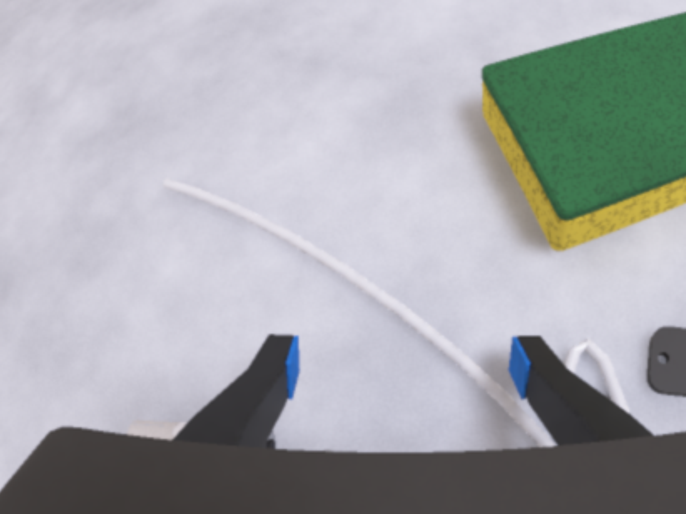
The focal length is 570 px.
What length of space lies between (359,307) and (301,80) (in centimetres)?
11.9

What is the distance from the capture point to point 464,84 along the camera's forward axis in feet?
0.775

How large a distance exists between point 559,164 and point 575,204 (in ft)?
0.053

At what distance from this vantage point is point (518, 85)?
0.194 meters

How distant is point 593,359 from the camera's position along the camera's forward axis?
0.172 metres

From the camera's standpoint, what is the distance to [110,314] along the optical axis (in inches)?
8.69

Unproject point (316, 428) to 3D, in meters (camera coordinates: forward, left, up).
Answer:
(0.183, 0.009, -0.057)

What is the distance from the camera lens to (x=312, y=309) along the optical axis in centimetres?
20.3

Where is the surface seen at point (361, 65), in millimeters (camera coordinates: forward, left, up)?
(254, -8, 89)

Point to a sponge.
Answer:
(633, 122)

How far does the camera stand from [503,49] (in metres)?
0.241

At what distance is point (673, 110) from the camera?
17.4 centimetres

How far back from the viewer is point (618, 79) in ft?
0.610
